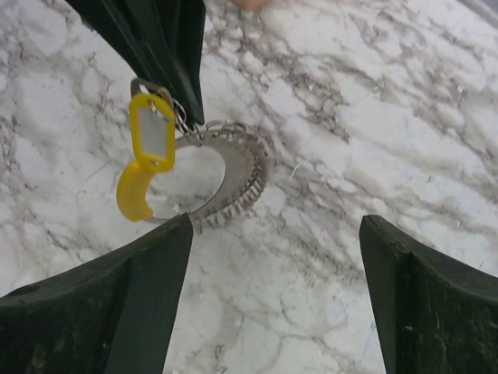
**Is the yellow-tagged key at (151, 116) less than 2.1 inches from where the fingers end?**
no

**From fingertips to the curved yellow segment at (136, 179), what's the distance? No need to be exact. Spell it out.**
four inches

